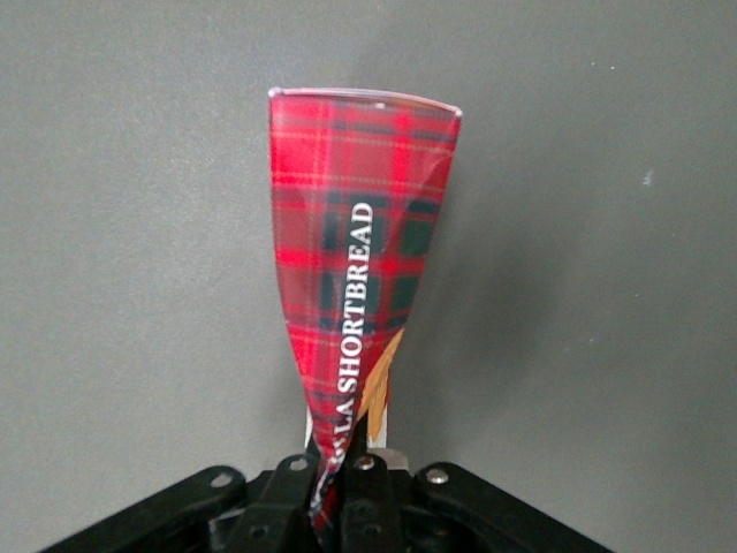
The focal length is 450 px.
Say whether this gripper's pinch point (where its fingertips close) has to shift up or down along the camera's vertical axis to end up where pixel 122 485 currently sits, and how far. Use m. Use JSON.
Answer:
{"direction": "down", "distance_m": 0.048}

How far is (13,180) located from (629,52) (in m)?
0.28

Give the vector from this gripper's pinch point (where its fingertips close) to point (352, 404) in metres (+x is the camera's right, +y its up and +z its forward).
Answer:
(0.007, 0.021, -0.050)

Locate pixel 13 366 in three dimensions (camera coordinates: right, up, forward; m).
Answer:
(-0.164, -0.038, 0.203)

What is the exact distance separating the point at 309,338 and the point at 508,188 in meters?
0.14

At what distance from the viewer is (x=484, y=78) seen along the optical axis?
199 millimetres

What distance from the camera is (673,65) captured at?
206mm

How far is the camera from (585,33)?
199 mm

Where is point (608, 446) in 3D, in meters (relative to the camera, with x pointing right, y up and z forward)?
(0.131, -0.090, 0.245)

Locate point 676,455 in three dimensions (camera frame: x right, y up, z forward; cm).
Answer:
(17.2, -9.8, 25.1)

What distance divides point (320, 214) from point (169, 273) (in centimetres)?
12.7

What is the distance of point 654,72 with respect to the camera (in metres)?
0.21

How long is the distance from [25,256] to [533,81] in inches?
9.38

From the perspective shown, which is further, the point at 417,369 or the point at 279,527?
the point at 417,369

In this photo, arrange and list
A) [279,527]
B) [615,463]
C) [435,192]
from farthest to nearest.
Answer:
1. [615,463]
2. [435,192]
3. [279,527]

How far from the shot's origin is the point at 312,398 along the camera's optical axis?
11.4cm

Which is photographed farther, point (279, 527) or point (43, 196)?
point (43, 196)

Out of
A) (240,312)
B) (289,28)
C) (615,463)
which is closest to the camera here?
(289,28)

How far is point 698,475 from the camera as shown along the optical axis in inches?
10.04

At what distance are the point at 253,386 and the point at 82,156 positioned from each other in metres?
0.13

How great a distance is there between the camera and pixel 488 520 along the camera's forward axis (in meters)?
0.09

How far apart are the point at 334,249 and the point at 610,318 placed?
7.20 inches

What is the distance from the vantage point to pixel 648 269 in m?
0.23

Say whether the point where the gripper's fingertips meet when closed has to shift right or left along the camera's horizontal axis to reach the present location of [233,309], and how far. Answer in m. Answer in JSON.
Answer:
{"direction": "left", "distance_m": 0.052}

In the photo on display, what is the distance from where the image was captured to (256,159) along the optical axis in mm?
196

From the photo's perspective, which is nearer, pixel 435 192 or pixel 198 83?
pixel 435 192

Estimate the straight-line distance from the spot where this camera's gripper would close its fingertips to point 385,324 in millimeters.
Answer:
69
